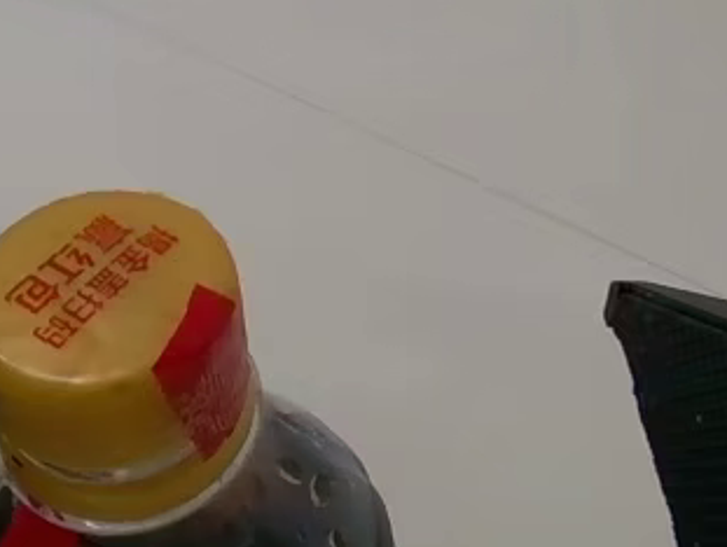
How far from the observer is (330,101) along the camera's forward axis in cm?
40.0

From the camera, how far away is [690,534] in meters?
0.10

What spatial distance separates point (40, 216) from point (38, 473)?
0.086 ft

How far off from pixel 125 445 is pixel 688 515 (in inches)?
2.14

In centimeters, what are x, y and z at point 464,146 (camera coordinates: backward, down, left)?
(-36.8, -5.0, -3.8)

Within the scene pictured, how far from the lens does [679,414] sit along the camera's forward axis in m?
0.10

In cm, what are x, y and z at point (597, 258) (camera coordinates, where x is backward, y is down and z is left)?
(-31.7, -0.5, -7.5)

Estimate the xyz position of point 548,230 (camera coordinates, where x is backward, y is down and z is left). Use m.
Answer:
(-0.329, -0.015, -0.062)

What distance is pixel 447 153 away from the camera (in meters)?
0.36

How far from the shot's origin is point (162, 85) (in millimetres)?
427

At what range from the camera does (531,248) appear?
32.3 cm

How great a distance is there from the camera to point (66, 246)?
8.8 centimetres

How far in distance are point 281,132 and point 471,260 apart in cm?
11.1

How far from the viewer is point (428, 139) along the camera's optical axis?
0.37 metres

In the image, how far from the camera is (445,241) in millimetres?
329

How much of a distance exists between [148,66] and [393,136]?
0.14 metres

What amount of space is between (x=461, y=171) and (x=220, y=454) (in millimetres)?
272
